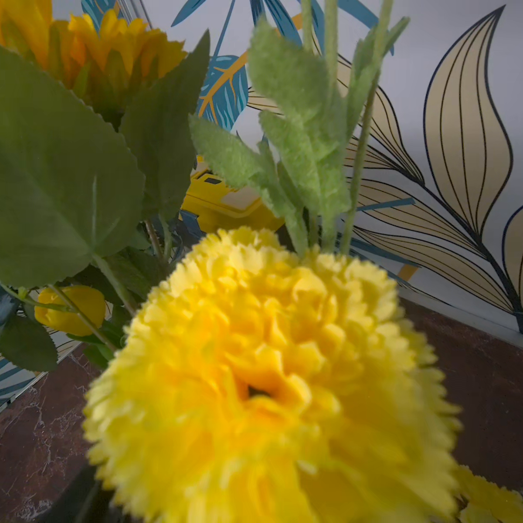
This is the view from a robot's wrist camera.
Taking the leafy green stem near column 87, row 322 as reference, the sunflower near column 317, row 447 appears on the right side in the photo.
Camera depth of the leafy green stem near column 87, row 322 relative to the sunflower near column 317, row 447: farther.
